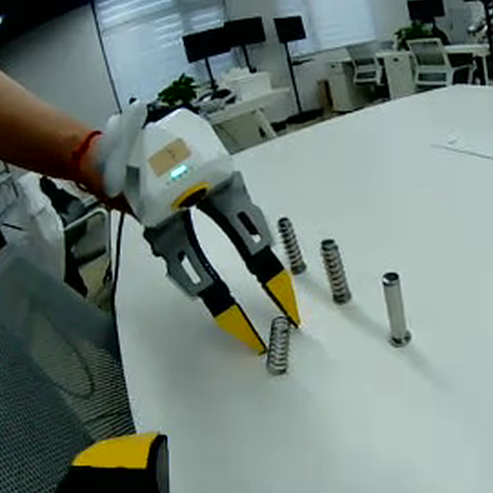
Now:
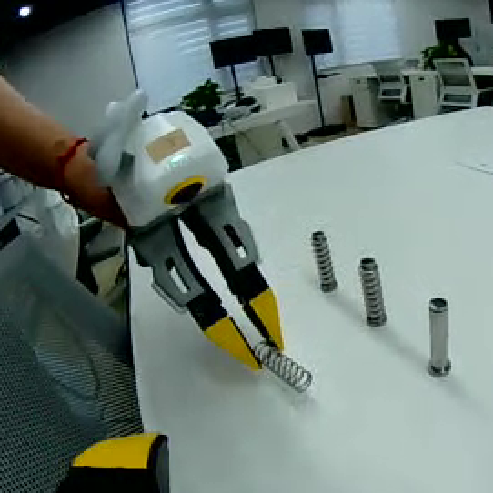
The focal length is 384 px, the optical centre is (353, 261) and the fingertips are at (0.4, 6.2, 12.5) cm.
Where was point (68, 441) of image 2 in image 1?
[65, 440]
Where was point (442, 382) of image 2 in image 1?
[410, 359]
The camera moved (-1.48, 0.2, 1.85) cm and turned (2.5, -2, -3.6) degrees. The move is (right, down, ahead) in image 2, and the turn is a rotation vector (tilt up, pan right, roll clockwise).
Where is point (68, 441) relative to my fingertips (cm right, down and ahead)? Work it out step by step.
Match in image 1: (65, 440)
Lens distortion: too large to triangulate
Estimated depth ≈ 20.8 cm
Right of the camera ≈ -21.7 cm
Down from the camera ≈ 13.7 cm
Offset = (right, down, depth) − fingertips = (-21.7, 13.7, 20.8) − (0.4, 6.2, 12.5) = (-22.1, 7.5, 8.3) cm
Between the fingers? no
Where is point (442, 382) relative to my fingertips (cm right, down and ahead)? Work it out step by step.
Match in image 1: (410, 359)
Lens distortion: too large to triangulate
Estimated depth ≈ 25.2 cm
Right of the camera ≈ 6.2 cm
Down from the camera ≈ 8.4 cm
Offset = (right, down, depth) − fingertips = (6.2, 8.4, 25.2) − (0.4, 6.2, 12.5) = (5.8, 2.2, 12.7) cm
Between the fingers? no
